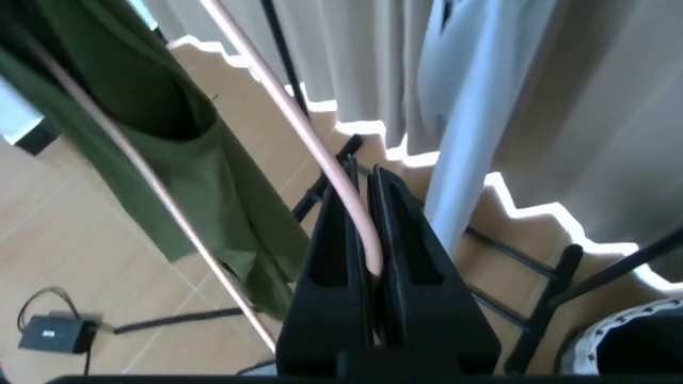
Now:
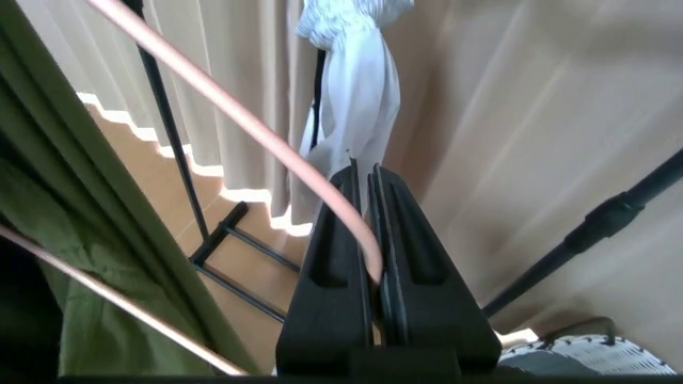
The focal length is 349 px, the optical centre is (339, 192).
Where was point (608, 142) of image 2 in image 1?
out of view
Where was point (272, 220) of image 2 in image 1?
[387, 151]
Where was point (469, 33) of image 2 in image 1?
out of view
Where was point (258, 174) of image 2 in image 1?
[372, 105]
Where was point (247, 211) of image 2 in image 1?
[361, 144]
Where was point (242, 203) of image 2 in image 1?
[356, 136]
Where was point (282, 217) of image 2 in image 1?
[398, 147]
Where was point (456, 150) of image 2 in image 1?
[627, 41]
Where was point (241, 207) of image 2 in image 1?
[355, 140]
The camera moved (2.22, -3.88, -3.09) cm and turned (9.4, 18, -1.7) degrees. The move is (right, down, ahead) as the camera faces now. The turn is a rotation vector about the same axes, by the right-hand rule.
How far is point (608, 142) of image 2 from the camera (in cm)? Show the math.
In image 1: out of view, so can't triangulate
Estimated depth ≈ 54.3 cm
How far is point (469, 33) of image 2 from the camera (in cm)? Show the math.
In image 1: out of view, so can't triangulate
Estimated depth ≈ 54.3 cm
